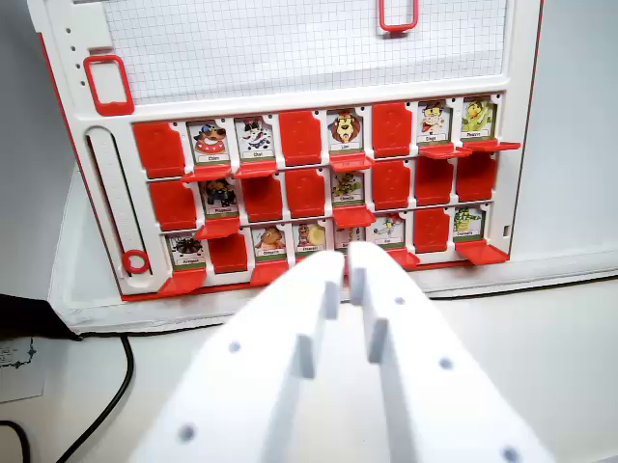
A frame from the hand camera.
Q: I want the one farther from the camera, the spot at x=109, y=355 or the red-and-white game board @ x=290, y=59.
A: The spot at x=109, y=355 is further.
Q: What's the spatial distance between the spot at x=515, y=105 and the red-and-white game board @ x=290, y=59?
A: Estimated: 15.8 centimeters.
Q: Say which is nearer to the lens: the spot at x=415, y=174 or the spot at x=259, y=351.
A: It's the spot at x=259, y=351.
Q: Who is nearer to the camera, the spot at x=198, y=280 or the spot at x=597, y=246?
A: The nearer one is the spot at x=198, y=280.
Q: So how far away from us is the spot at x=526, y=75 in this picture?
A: The spot at x=526, y=75 sits about 22.6 centimeters away.
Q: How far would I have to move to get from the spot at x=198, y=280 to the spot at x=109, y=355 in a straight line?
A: Around 10.1 centimeters.
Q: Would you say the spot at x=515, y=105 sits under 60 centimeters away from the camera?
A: Yes
